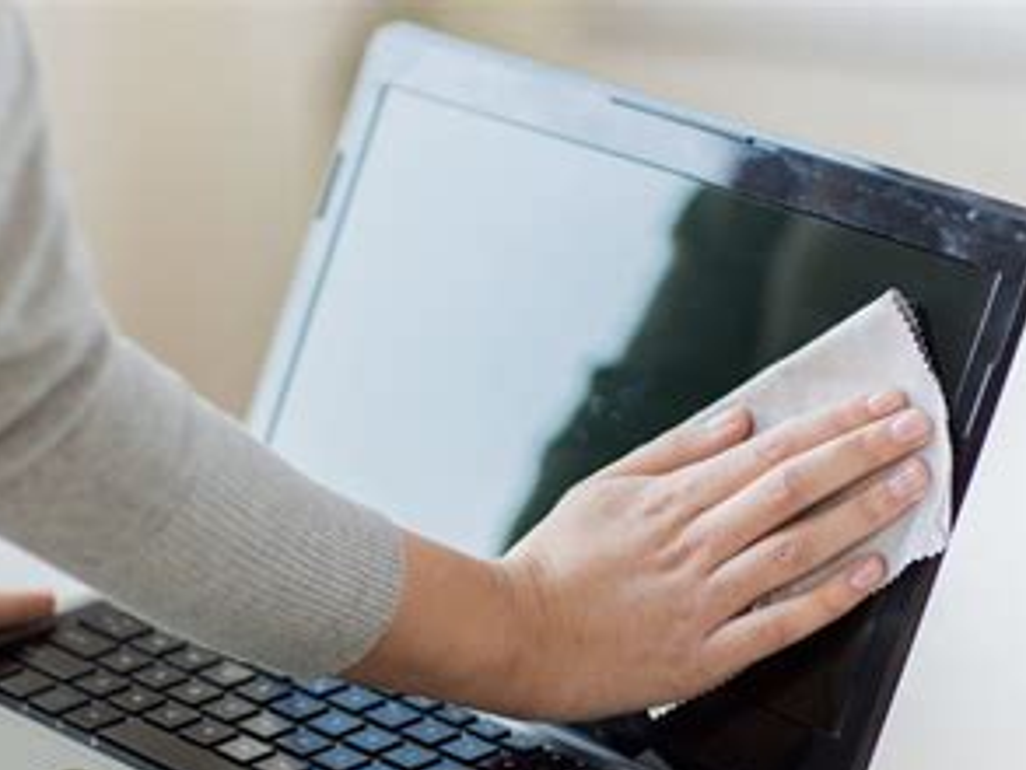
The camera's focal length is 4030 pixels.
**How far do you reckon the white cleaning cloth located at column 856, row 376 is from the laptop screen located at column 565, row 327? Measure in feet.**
0.6 feet.

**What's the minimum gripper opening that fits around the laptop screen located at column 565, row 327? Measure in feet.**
0.9 feet.

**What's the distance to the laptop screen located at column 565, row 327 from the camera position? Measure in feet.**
5.5 feet.

